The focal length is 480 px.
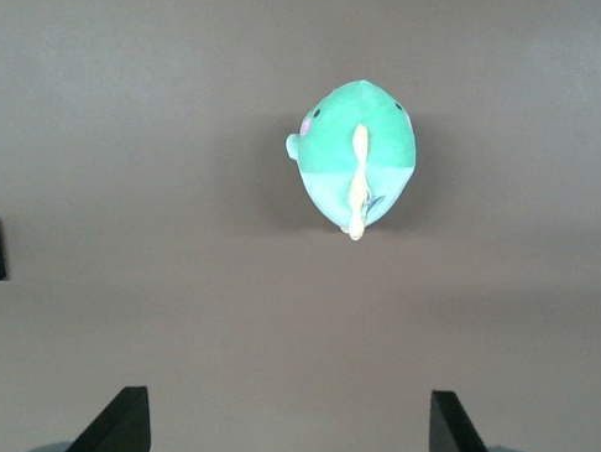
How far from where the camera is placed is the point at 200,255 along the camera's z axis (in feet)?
1.978

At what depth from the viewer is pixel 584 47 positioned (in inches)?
20.34

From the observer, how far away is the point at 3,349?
65.1 cm

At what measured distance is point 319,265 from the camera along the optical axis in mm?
593

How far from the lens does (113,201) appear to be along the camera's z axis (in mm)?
598

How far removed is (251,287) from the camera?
1.989 feet

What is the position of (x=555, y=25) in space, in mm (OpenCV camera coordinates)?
(284, -223, 515)

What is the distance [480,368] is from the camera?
60.2 cm

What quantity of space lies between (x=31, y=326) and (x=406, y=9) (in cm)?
61.0

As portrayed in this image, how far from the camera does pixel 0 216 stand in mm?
614

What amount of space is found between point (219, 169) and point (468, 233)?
30.9cm

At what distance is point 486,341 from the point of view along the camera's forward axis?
1.948 ft

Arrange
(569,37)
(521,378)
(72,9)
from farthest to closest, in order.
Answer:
(521,378) > (72,9) > (569,37)

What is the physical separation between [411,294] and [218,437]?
0.327m

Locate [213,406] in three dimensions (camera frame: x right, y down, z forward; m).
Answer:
(-0.116, 0.241, 0.644)

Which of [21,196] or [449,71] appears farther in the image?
[21,196]

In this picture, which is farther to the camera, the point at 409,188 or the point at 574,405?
the point at 574,405

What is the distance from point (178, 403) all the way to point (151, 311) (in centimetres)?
13.2

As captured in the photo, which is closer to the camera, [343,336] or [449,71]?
[449,71]

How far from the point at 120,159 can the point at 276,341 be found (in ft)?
0.971

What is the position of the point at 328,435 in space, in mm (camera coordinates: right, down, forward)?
(38, 281, 639)

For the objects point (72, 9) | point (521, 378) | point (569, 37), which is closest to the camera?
point (569, 37)

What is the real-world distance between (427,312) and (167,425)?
14.98 inches
